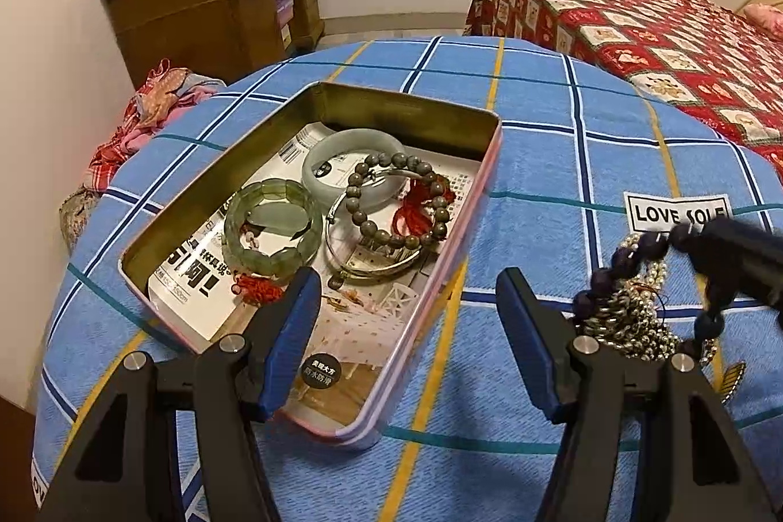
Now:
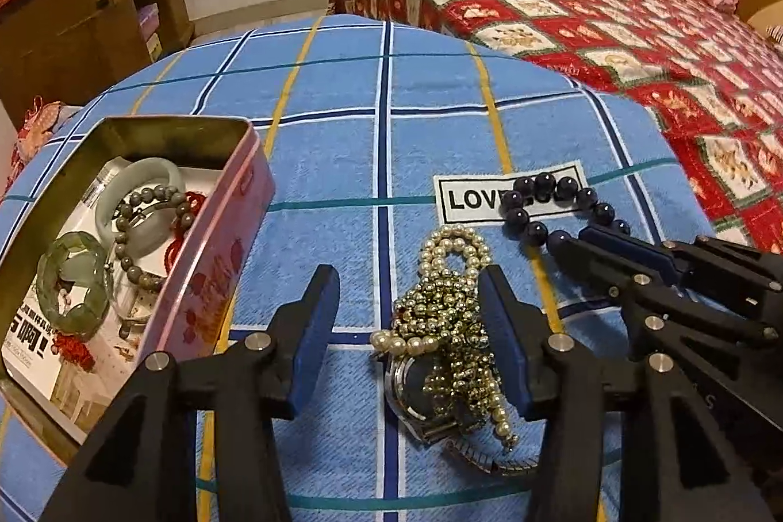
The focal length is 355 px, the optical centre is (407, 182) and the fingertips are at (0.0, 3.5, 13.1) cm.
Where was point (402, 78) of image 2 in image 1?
[589, 107]
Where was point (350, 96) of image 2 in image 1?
[550, 114]
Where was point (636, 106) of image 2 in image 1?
[764, 160]
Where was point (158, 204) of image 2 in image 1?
[394, 170]
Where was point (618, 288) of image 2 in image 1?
[779, 291]
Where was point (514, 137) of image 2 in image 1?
[679, 169]
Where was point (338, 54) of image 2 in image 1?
[531, 75]
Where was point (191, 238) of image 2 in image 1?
[464, 206]
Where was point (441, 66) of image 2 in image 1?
[618, 102]
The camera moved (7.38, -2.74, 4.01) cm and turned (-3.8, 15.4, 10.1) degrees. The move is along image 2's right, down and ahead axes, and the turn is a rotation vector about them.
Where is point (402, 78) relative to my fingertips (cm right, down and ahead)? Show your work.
In image 1: (589, 107)
Lens distortion: too large to triangulate
Depth ≈ 27.6 cm
Right of the camera ≈ -0.4 cm
Down from the camera ≈ -8.3 cm
From the fingertips = (right, down, depth) - fingertips = (-0.4, -8.3, 27.6) - (0.0, 3.5, 13.1) = (-0.4, -11.8, 14.5) cm
Between the fingers? no
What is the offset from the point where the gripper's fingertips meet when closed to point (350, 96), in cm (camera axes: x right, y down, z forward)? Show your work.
In image 1: (550, 114)
Lens distortion: too large to triangulate
Depth ≈ 26.3 cm
Right of the camera ≈ -4.3 cm
Down from the camera ≈ -6.5 cm
From the fingertips = (right, down, depth) - fingertips = (-4.3, -6.5, 26.3) - (0.0, 3.5, 13.1) = (-4.3, -10.0, 13.2) cm
Between the fingers? no
